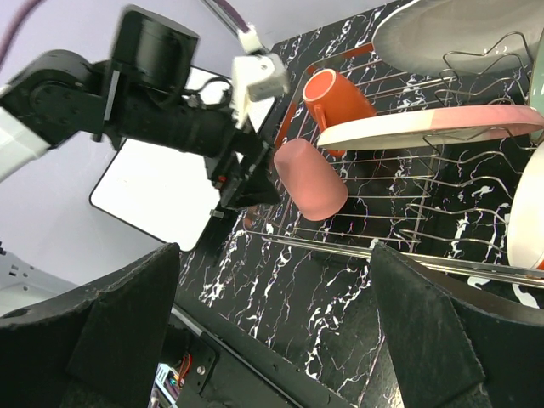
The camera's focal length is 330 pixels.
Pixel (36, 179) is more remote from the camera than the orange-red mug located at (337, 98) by 9.0 inches.
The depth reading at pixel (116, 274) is 4.1 inches.
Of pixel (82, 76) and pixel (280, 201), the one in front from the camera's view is pixel (82, 76).
